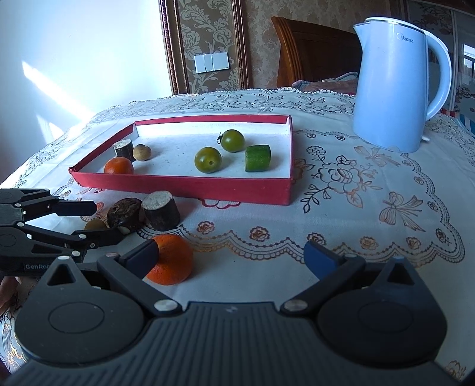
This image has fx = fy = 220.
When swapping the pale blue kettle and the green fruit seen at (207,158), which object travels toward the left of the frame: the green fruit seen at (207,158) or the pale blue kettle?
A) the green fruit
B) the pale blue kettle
B) the pale blue kettle
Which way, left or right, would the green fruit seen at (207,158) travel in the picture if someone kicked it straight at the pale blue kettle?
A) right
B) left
A) right
